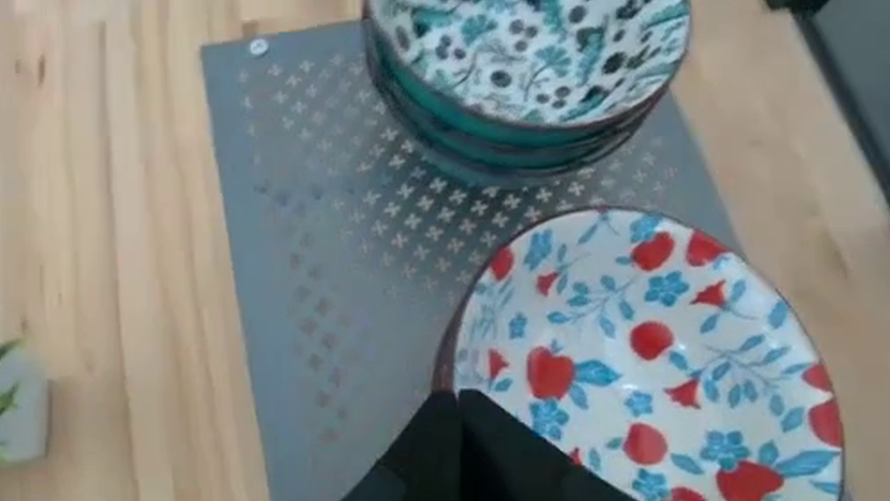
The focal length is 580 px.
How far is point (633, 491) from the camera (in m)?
0.198
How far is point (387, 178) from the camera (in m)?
0.275
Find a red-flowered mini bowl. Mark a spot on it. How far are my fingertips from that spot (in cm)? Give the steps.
Where the fingertips would meet: pixel (461, 422), depth ≈ 11.0 cm
Red-flowered mini bowl: pixel (636, 344), depth ≈ 21.1 cm
Forward = object depth - fingertip depth = 21.1 - 11.0 = 10.1 cm
Right of the fingertips ≈ 7.3 cm
Down from the fingertips ≈ -1.1 cm
Distance = √(forward² + right² + down²) = √(10.1² + 7.3² + (-1.1)²) = 12.5 cm
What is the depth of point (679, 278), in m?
0.193
